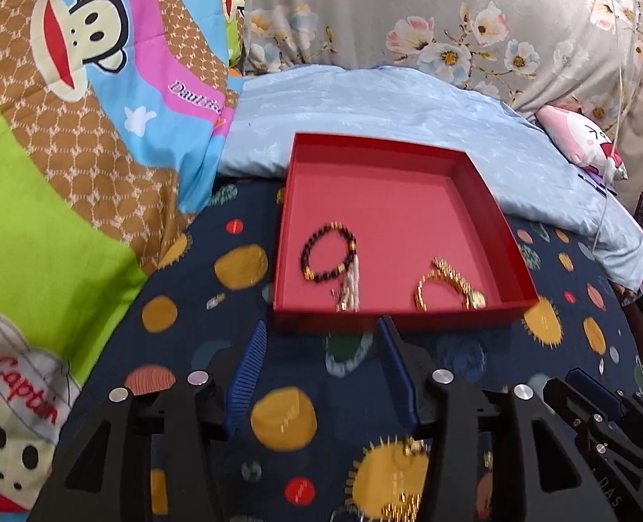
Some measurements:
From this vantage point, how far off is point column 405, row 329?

22.6 cm

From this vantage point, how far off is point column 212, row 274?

27.1 cm

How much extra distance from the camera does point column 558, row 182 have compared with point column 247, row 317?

24.9 cm

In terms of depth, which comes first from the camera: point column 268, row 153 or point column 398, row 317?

point column 398, row 317

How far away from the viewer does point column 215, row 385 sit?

7.6 cm

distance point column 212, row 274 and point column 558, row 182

74.5 cm

